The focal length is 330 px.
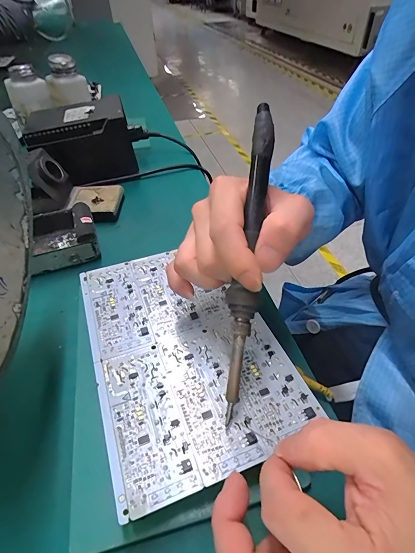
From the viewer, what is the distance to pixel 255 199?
8.28 inches

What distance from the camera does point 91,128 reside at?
17.62 inches

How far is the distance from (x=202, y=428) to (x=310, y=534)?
0.088m

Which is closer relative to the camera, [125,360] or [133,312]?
[125,360]

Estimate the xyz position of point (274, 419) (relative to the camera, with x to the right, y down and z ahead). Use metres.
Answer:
(0.043, 0.093, 0.212)

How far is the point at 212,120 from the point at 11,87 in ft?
7.590

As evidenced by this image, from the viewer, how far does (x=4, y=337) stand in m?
0.245

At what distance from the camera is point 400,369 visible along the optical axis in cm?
35.0

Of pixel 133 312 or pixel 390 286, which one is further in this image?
pixel 390 286

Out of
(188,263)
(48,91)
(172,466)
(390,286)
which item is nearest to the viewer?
(172,466)

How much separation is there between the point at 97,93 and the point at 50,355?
0.746m

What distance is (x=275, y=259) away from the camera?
201 millimetres

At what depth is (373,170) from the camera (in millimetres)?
331

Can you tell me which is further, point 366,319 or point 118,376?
point 366,319

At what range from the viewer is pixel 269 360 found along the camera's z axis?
244mm

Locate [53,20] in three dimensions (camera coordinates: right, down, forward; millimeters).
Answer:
(-434, -722, 924)

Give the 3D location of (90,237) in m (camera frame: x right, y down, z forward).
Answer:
(-0.124, -0.042, 0.348)

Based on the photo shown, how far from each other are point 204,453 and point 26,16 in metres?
1.098

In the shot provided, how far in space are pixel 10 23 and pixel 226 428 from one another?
0.998 metres

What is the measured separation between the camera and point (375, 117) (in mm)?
297

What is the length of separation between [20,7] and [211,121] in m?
1.914

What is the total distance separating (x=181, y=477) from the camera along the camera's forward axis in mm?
188

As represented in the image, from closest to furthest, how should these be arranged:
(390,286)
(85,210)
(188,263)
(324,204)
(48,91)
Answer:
(188,263) < (324,204) < (390,286) < (85,210) < (48,91)
